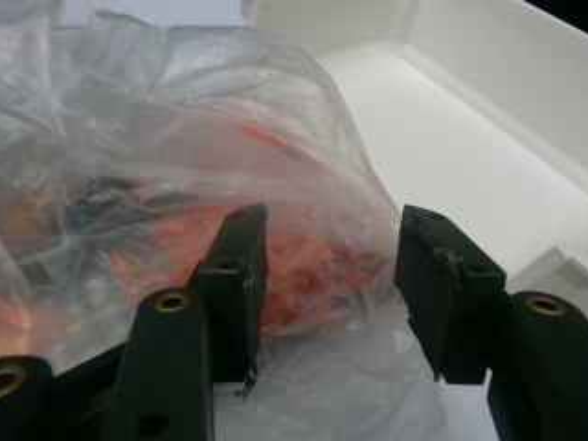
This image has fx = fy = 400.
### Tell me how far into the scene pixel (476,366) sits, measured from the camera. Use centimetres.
7.7 cm

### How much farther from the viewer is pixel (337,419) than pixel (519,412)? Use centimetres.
12.0 cm

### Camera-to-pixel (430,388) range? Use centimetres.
19.8 cm

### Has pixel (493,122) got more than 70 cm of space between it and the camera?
nope

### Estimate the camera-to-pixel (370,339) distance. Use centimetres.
20.0 cm

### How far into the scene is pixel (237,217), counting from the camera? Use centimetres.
9.7 cm

